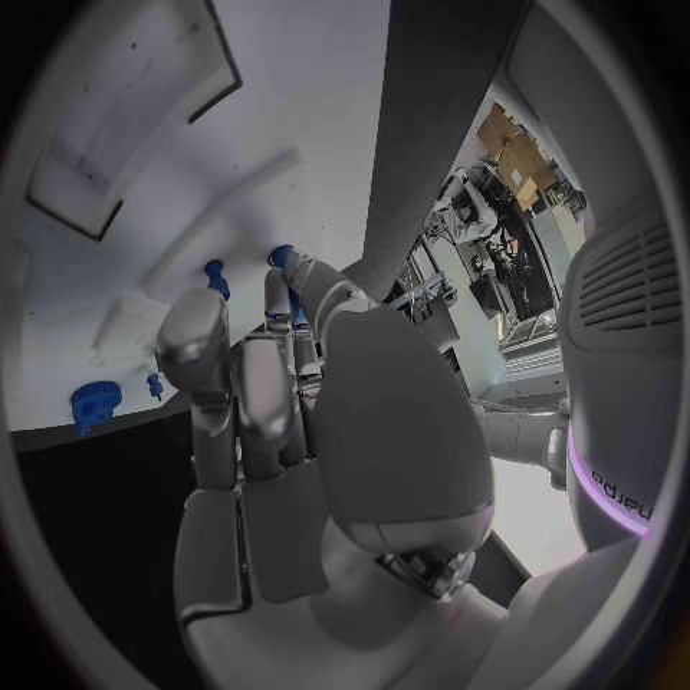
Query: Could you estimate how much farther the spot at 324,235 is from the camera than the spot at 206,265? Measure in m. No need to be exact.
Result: 0.06 metres.
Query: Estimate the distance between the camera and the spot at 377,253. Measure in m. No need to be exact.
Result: 0.26 metres.
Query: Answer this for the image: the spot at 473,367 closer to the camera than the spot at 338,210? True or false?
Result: False.
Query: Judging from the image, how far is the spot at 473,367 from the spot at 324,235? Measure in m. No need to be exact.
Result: 3.61 metres.
